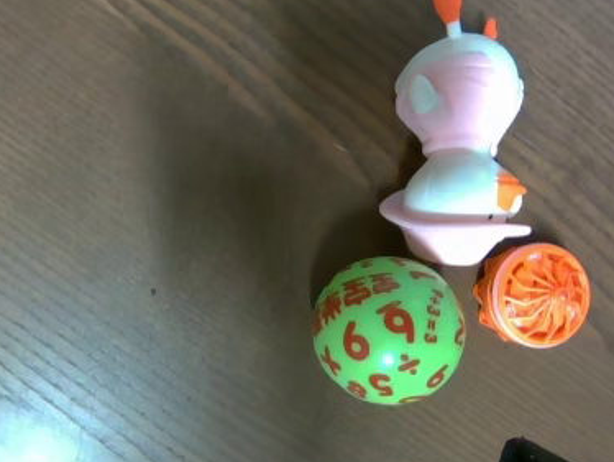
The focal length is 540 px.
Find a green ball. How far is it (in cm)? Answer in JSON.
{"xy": [386, 318], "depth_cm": 21.1}
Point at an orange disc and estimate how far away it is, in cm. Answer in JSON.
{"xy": [532, 286], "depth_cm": 26.1}
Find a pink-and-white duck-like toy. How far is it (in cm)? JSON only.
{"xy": [460, 86], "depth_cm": 23.4}
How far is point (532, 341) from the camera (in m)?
0.26
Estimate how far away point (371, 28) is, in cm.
27.7
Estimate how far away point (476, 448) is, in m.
0.28
